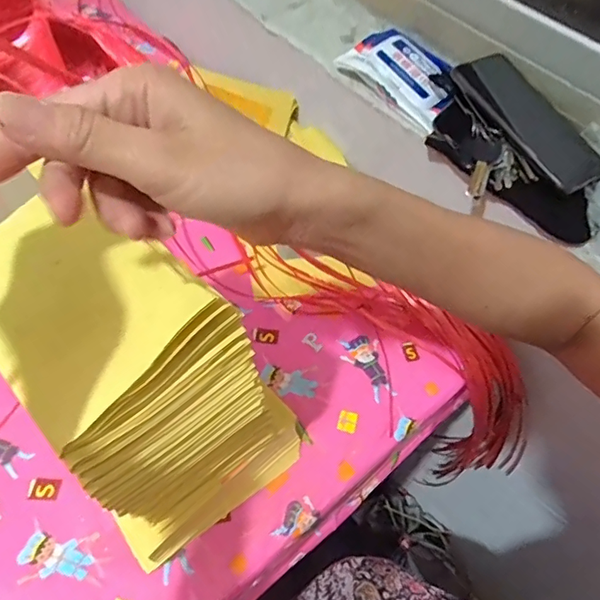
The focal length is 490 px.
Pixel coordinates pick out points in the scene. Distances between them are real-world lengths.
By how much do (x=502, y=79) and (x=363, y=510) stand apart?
821 millimetres

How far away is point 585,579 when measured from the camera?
0.706 m

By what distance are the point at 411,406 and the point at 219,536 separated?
0.219 metres

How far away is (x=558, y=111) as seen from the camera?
504mm

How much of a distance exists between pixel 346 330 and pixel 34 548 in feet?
1.145

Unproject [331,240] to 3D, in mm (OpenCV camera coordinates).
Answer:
(15, -28, 235)

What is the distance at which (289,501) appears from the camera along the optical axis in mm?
444

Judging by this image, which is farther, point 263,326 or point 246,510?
point 263,326

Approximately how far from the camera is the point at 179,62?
31.21 inches

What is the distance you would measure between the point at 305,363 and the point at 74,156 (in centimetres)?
37.3

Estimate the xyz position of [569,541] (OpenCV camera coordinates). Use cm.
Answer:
(37.7, 33.7, 68.9)

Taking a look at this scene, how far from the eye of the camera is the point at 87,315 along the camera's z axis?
0.960 ft

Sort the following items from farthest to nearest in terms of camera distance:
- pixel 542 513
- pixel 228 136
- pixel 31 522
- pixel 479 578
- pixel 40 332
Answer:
1. pixel 479 578
2. pixel 542 513
3. pixel 31 522
4. pixel 40 332
5. pixel 228 136

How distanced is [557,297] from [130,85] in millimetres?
259

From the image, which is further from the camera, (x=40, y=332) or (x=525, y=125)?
(x=525, y=125)

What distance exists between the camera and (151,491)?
1.080ft

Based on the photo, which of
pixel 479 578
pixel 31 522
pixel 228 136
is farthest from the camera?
pixel 479 578

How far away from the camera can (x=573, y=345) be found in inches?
12.22

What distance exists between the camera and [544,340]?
0.319 m

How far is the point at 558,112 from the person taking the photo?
19.87 inches

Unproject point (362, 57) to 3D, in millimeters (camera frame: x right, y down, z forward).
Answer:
(70, -274, 556)

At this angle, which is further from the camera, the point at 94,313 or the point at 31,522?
the point at 31,522

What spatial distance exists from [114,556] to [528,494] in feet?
1.865
